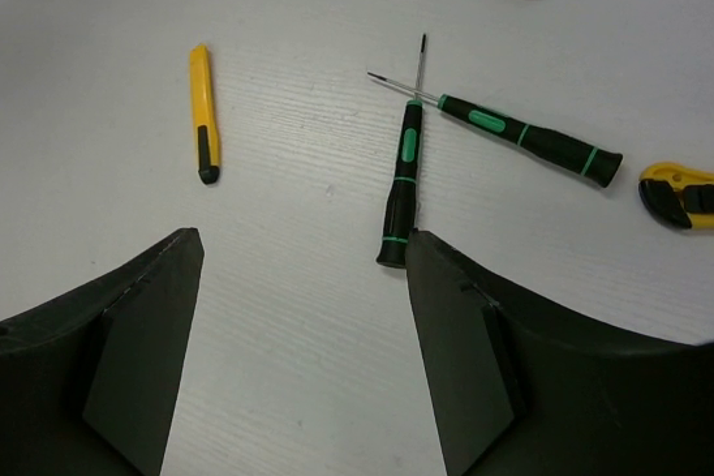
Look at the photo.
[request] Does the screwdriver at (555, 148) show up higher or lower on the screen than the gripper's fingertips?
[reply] Higher.
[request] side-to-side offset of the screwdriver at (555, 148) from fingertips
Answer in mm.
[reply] Right by 131 millimetres.
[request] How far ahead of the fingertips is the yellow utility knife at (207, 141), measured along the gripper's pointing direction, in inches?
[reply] Around 5.9 inches.
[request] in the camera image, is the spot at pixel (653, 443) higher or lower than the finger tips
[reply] Lower.
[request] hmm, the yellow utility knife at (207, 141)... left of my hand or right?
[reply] Left.
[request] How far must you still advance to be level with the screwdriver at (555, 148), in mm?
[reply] Around 99 millimetres.
